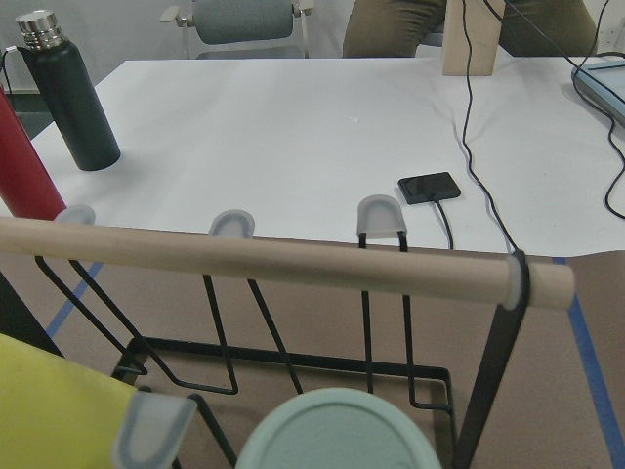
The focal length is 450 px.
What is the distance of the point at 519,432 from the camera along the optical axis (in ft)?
0.909

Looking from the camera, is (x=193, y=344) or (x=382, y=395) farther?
(x=193, y=344)

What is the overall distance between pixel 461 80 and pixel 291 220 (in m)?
0.500

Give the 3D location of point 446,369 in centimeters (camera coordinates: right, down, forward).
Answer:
(8.8, 8.7, 29.7)

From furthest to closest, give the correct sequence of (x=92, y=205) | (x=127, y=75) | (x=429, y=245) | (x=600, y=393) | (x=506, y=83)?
(x=127, y=75), (x=506, y=83), (x=92, y=205), (x=429, y=245), (x=600, y=393)

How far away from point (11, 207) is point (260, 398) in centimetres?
48.3

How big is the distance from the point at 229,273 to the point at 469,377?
21.6cm

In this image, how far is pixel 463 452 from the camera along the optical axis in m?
0.222

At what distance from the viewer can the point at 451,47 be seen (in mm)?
860

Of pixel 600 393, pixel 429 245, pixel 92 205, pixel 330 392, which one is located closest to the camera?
pixel 330 392

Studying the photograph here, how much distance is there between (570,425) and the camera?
0.911 ft

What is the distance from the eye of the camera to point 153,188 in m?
0.678

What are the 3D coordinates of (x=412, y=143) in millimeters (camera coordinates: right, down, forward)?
(159, -148, 720)

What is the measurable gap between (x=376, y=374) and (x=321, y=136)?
0.515m

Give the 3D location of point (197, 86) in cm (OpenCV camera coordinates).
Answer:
(-23.7, -31.0, 93.7)

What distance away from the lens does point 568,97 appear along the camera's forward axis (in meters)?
0.793

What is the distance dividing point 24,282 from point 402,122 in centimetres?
59.6

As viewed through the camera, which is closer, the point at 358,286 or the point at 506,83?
the point at 358,286

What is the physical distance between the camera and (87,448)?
0.162 metres

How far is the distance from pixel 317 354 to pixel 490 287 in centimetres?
21.0

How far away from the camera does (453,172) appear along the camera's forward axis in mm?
655

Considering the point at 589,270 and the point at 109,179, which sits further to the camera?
the point at 109,179

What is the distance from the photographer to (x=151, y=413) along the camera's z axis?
0.453 feet
